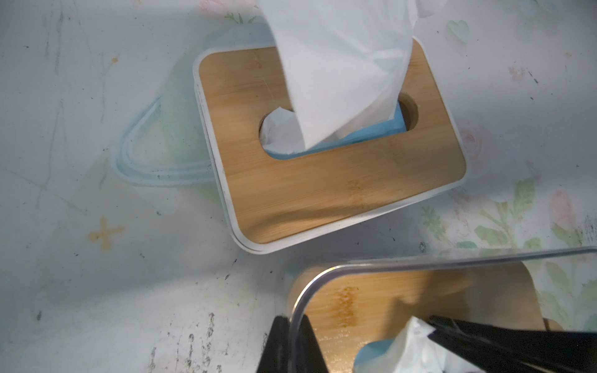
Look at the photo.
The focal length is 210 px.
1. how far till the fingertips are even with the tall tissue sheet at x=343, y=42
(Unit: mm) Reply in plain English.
13 mm ahead.
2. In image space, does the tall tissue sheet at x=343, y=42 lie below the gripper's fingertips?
No.
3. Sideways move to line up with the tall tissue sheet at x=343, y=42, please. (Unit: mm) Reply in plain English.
15 mm to the right, roughly.
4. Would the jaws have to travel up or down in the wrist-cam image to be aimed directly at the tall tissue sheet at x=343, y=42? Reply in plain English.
Go up to aim at the tall tissue sheet at x=343, y=42.
